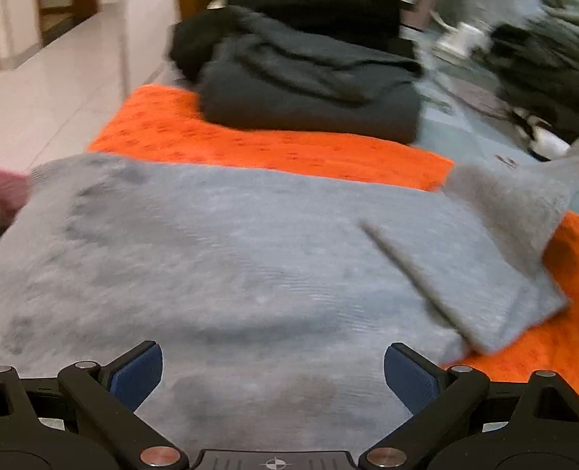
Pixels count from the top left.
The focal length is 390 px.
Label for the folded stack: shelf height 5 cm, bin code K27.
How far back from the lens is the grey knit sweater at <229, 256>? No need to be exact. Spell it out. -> two hundred thirty-two millimetres
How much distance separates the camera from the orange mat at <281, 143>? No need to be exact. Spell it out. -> three hundred thirty millimetres
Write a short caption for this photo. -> Robot gripper over a spread-out grey garment
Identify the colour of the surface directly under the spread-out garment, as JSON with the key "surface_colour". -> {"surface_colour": "orange"}
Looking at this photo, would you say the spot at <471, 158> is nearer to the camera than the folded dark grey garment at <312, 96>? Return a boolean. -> false
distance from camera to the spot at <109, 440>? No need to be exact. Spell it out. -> fifty-eight millimetres
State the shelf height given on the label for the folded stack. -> 5 cm
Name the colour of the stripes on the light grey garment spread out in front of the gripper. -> It has no stripes; it's plain grey.
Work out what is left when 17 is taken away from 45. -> Taking 17 away from 45 leaves 28.
